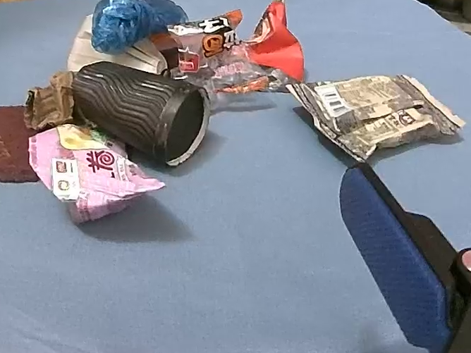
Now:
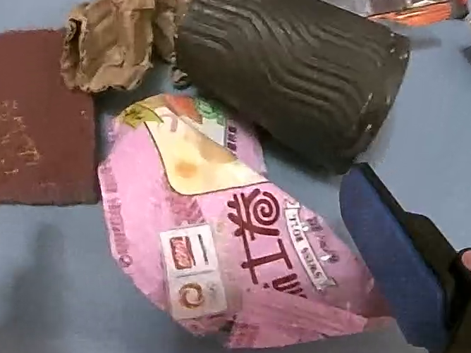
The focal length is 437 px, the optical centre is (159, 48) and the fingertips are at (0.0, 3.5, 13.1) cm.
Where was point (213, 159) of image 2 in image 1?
[85, 139]
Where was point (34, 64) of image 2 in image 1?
[11, 120]
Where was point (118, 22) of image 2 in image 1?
[55, 96]
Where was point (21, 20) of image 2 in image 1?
[7, 105]
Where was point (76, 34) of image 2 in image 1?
[31, 99]
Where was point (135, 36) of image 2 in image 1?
[62, 102]
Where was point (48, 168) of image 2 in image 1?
[13, 159]
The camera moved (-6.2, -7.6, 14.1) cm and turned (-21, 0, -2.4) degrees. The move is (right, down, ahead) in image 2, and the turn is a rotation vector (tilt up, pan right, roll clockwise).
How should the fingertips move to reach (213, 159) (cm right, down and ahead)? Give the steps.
In image 1: (85, 139)
Lens distortion: small
With the camera's turn undone = (85, 139) rotated by (21, 0, 2.4) degrees = (85, -26)
Disparity in y = -26 − 159 = -185 px
Pixels from centre = -26 − 48 = -74 px
Depth = (focal length × move down − pixels from centre × move ahead) / disparity = (437 × (-7.6) − (-74) × 14.1) / (-185) = (-3321.2 − (-1043.4)) / (-185) = -2277.8 / (-185) = 12.3 cm
Right of the camera = (x − centre x) × depth / focal length = (213 − 159) × 12.3 / 437 = 1.5 cm
Down from the camera = (y − centre y) × depth / focal length = (159 − 48) × 12.3 / 437 = 3.1 cm
Offset = (right, down, depth) − fingertips = (1.5, 3.1, 12.3) − (0.0, 3.5, 13.1) = (1.5, -0.4, -0.8) cm
Between the fingers? yes
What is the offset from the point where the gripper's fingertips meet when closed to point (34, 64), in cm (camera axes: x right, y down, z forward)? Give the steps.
In image 1: (11, 120)
Lens distortion: small
With the camera's turn undone = (11, 120) rotated by (21, 0, 2.4) degrees = (10, -48)
Disparity in y = -48 − 64 = -112 px
Pixels from centre = -48 − 48 = -96 px
Depth = (focal length × move down − pixels from centre × move ahead) / disparity = (437 × (-7.6) − (-96) × 14.1) / (-112) = (-3321.2 − (-1353.6)) / (-112) = -1967.6 / (-112) = 17.6 cm
Right of the camera ≈ -5.2 cm
Down from the camera ≈ 0.7 cm
Offset = (right, down, depth) − fingertips = (-5.2, 0.7, 17.6) − (0.0, 3.5, 13.1) = (-5.2, -2.8, 4.5) cm
Between the fingers? no
